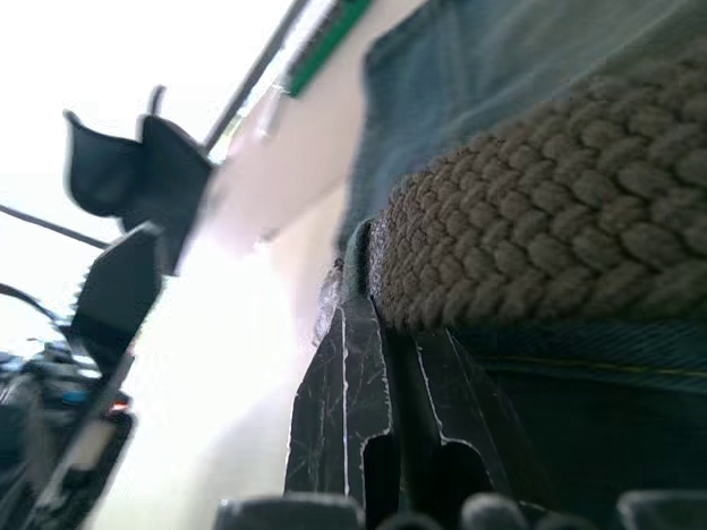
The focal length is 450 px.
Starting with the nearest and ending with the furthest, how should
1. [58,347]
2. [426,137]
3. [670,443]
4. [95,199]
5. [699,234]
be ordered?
1. [699,234]
2. [670,443]
3. [58,347]
4. [426,137]
5. [95,199]

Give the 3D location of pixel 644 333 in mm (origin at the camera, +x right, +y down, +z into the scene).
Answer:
(61, 14, 92)

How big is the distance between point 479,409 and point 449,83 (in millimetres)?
206

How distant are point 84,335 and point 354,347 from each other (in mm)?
149

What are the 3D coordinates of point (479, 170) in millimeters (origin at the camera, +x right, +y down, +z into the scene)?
(18, -13, 63)

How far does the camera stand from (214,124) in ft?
3.37

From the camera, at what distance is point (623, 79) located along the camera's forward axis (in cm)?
6.0

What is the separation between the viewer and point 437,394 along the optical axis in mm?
63

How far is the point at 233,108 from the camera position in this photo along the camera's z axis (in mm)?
1034

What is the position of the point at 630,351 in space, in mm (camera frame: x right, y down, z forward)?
(60, 19, 95)

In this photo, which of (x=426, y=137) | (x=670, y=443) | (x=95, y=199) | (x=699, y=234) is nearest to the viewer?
(x=699, y=234)

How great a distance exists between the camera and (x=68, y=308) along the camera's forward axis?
17.0 centimetres

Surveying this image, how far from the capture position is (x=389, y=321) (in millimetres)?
74

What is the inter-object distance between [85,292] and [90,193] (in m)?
1.08

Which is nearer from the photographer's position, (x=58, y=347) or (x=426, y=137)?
(x=58, y=347)

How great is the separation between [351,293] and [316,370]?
0.086 ft

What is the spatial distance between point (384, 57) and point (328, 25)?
0.20 metres

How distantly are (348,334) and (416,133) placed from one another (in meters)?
0.18

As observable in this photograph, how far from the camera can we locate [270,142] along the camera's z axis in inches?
21.60

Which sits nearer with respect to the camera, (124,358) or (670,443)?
(670,443)

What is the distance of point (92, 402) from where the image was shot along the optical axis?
0.554 ft

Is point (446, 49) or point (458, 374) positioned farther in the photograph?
point (446, 49)

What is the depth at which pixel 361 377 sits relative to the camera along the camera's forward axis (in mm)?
63
